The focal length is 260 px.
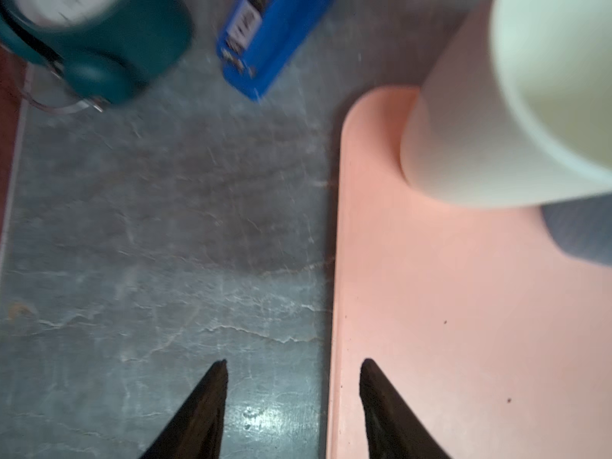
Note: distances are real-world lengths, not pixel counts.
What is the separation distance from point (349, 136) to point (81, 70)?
162 mm

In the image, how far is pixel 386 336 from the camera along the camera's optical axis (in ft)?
0.57

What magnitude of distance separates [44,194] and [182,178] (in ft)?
0.32

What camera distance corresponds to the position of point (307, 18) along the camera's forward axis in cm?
17.7

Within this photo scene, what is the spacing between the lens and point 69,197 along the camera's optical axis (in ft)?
0.57

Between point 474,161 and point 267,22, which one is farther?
point 267,22

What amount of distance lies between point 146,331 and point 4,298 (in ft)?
0.34

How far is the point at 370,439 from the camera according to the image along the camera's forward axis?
86 millimetres

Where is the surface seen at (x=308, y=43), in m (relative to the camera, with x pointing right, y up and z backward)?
(0.001, 0.126, -0.187)

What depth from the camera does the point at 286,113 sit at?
183mm

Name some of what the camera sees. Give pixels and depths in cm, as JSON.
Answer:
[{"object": "white mug", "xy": [524, 119], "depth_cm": 7.7}, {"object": "teal clock", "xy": [88, 43], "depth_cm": 13.5}]

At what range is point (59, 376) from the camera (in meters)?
0.17

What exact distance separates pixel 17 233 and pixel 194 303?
0.442 ft

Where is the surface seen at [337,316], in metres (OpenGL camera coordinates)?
(0.020, -0.053, -0.171)

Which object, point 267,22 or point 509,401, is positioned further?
point 509,401

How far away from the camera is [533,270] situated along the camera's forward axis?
0.594ft

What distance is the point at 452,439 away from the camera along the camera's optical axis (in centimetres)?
17.3
